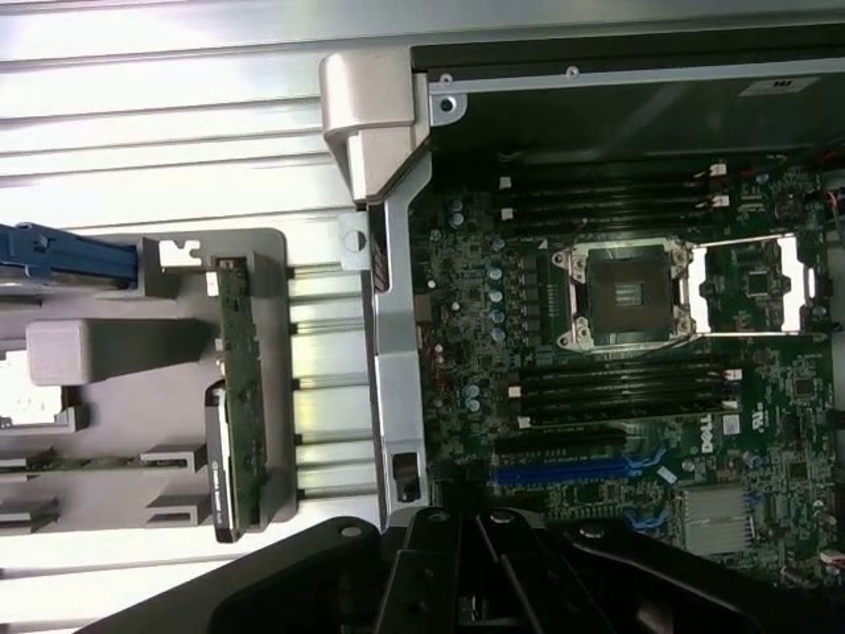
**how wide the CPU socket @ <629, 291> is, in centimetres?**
It's about 8.1 cm across.

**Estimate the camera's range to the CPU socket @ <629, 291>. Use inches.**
Looks like 13.9 in.

